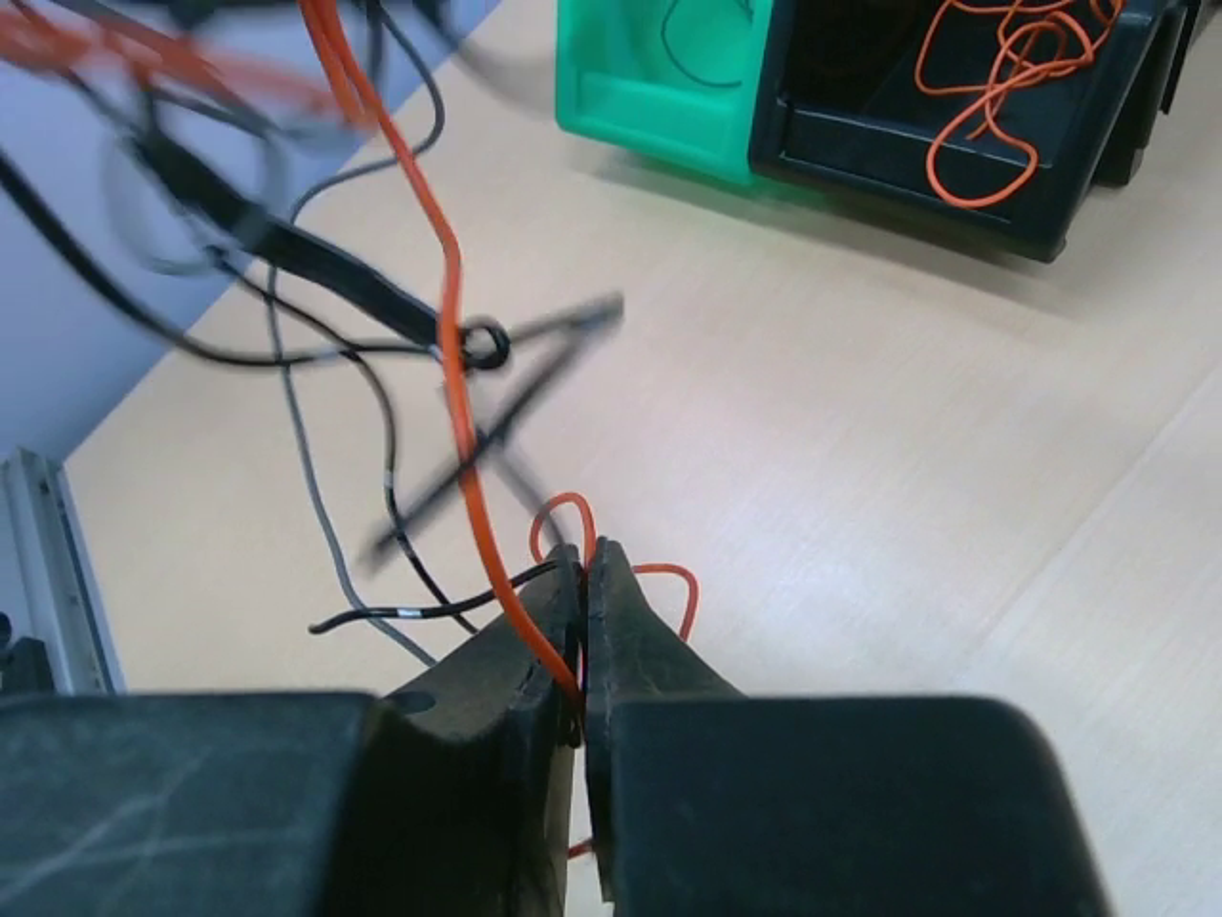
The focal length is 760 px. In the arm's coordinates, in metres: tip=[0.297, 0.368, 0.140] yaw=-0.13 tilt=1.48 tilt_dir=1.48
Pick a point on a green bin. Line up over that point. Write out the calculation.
Green bin: at (676, 109)
Where the gripper would land: (755, 709)
Error right in the picture ≈ 0.012 m (measured in the arm's xy plane; from this camera angle, the point appears left of the landing spot)
Error up in the picture ≈ 0.232 m
Picture right, in the arm's axes = (cos(yaw), sin(yaw)) = (cos(-0.13), sin(-0.13)) = (0.992, -0.130)
Picture up, in the arm's axes = (-sin(yaw), cos(yaw)) = (0.130, 0.992)
Move = error right × picture right + error up × picture up = 0.012 × (0.992, -0.130) + 0.232 × (0.130, 0.992) = (0.042, 0.229) m
New position = tip + move = (0.297, 0.368) + (0.042, 0.229) = (0.339, 0.597) m
Distance to move = √(0.042² + 0.229²) = 0.233 m
Lined up before the move (within 0.02 m)? 0.233 ≥ 0.02, so no
